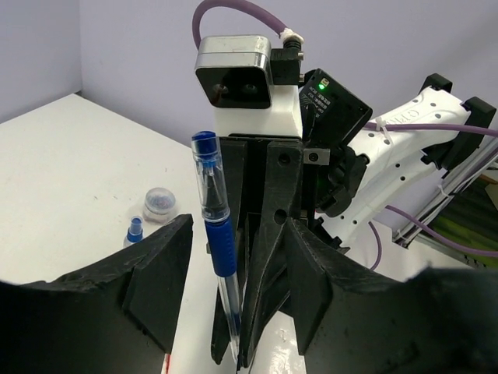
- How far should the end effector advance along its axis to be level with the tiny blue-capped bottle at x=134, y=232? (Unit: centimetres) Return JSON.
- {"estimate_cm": 15.7}
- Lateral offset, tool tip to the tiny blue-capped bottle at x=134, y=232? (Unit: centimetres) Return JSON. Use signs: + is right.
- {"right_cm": -16.7}
